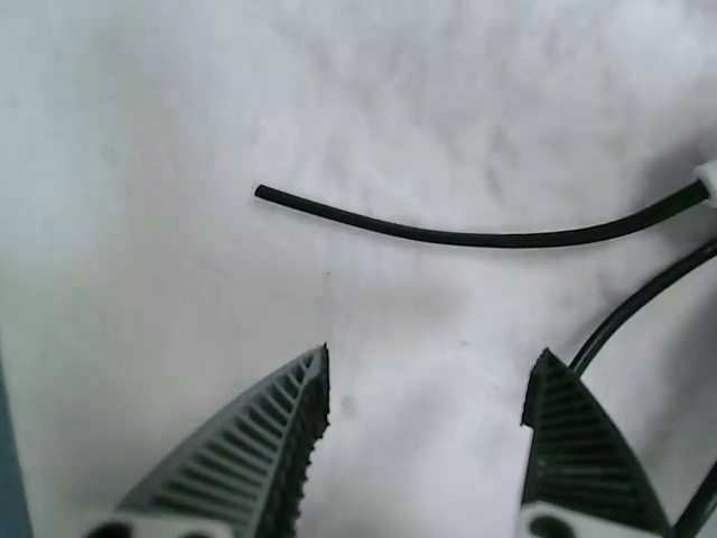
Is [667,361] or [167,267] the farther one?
[167,267]

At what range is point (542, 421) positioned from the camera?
97 millimetres

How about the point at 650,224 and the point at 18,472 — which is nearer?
the point at 650,224

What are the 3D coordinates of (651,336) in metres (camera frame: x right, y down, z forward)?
(0.082, 0.019, 0.142)

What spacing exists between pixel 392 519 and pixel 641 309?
96 mm

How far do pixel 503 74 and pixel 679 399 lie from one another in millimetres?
104

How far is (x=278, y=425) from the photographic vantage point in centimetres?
9.8

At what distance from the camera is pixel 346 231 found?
156 millimetres

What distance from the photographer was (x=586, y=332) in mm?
145

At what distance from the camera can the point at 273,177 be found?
6.26 inches

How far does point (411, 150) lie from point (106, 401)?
131 mm

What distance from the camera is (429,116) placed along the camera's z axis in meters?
0.150

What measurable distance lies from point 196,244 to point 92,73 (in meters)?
0.067

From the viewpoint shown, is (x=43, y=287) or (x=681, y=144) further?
(x=43, y=287)

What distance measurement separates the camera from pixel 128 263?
0.554 feet

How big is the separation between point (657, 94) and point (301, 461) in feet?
0.435

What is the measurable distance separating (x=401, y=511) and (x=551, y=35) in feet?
0.482

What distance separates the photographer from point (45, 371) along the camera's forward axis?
0.175m

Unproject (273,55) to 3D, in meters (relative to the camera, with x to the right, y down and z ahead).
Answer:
(-0.026, -0.066, 0.158)

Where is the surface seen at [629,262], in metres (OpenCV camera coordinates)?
(0.076, -0.001, 0.142)

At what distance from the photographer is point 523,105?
0.478 feet
